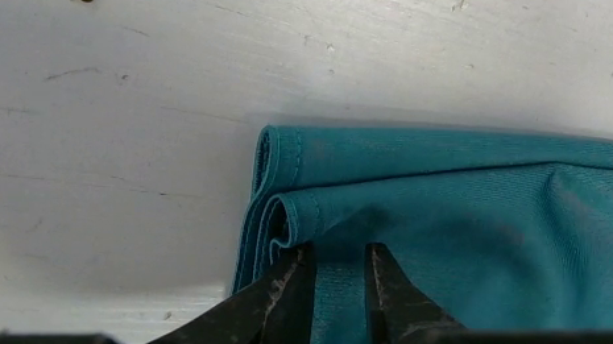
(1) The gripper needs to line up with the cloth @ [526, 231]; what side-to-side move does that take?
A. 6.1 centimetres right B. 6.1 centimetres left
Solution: A.
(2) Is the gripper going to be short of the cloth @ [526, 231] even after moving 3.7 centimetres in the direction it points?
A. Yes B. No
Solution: B.
